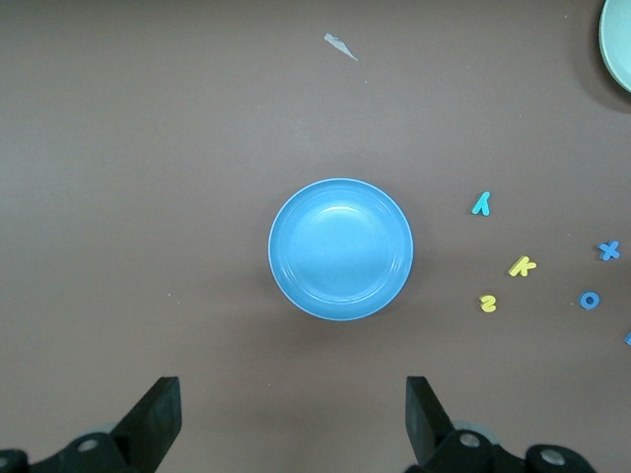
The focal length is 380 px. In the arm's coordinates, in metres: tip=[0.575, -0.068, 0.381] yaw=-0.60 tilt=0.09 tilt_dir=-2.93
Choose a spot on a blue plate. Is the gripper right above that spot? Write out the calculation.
Blue plate: pixel (340, 236)
Spot straight below the gripper: (328, 242)
Offset right in the image ~ 0.018 m
Offset up in the image ~ 0.007 m
Image right, in the arm's axes = (cos(yaw), sin(yaw)) = (cos(-0.60), sin(-0.60)) = (0.825, -0.565)
Image up, in the arm's axes = (-sin(yaw), cos(yaw)) = (0.565, 0.825)
Move = offset right * image right + offset up * image up = 0.018 * (0.825, -0.565) + 0.007 * (0.565, 0.825) = (0.019, -0.004) m
New position = tip + move = (0.575, -0.068) + (0.019, -0.004) = (0.594, -0.072) m
Length of the move = sqrt(0.019**2 + (-0.004)**2) = 0.019 m
Lined up (within 0.02 m)? 0.019 < 0.02, so yes
